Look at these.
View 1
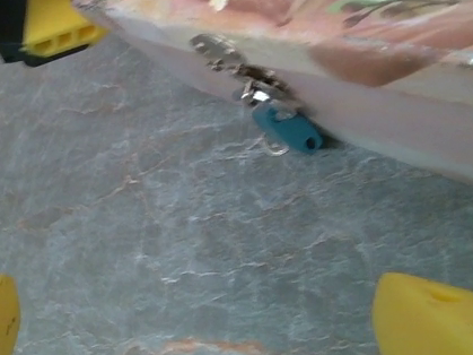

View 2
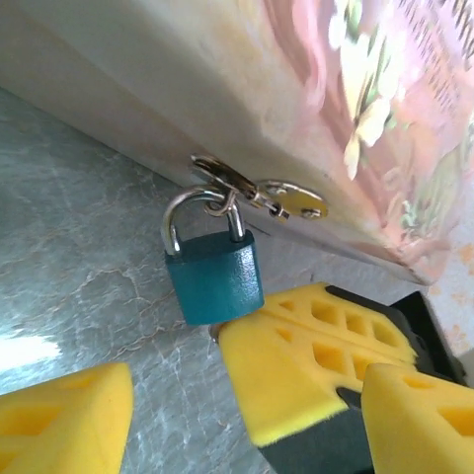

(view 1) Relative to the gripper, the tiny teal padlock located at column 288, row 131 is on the right.
